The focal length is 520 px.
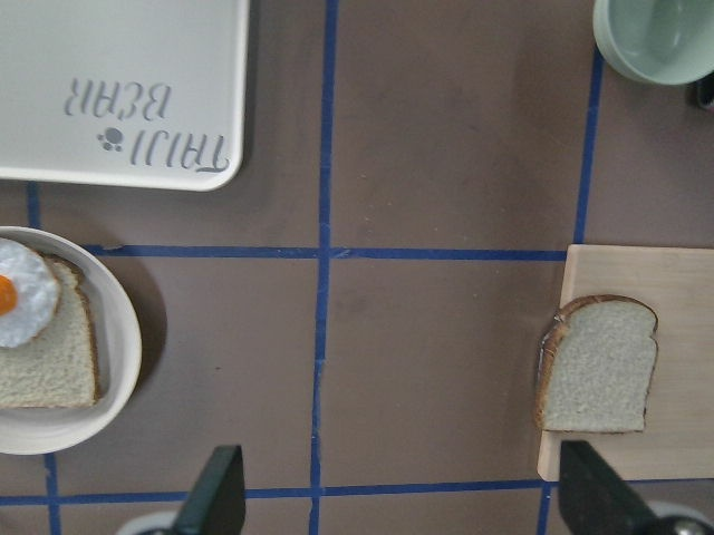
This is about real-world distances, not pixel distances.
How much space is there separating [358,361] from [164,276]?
0.623 ft

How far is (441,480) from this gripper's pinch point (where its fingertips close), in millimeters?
395

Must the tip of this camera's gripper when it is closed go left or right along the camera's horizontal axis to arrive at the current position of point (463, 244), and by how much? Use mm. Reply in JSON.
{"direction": "right", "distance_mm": 83}

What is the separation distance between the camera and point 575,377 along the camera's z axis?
48.6cm

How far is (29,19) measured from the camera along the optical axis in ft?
1.325

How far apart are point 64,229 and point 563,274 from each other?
0.446 m

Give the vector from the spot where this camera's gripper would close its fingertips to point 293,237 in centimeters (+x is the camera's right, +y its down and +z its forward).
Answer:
(-6.9, -8.4, 29.7)

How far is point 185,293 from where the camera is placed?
1.500 feet

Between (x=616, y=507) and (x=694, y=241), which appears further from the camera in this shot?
(x=694, y=241)

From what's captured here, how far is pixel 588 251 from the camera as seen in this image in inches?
18.69

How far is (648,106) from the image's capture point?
46.6cm

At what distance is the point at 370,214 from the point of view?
460 millimetres

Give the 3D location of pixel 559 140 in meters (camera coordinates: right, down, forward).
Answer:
(0.179, -0.113, 0.464)

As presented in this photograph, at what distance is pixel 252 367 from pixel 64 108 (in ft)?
0.878

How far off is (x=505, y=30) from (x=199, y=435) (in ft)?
1.487

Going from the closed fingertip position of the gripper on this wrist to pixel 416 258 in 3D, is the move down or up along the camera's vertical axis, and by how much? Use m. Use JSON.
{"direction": "up", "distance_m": 0.066}

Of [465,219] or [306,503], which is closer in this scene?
[465,219]

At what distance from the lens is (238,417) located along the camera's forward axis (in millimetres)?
483

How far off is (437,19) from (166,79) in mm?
230

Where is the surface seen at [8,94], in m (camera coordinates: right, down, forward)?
(-0.281, -0.139, 0.412)

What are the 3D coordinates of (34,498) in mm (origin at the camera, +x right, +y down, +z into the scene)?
(-303, 216, 480)

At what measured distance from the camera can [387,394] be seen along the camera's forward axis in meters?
0.494

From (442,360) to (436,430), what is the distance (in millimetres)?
72

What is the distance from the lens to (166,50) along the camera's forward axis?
418mm

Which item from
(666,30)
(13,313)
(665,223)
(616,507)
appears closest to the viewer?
(616,507)

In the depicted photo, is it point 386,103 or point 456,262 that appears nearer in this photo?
point 386,103

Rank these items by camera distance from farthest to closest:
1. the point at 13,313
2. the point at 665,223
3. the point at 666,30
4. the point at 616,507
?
1. the point at 665,223
2. the point at 666,30
3. the point at 13,313
4. the point at 616,507
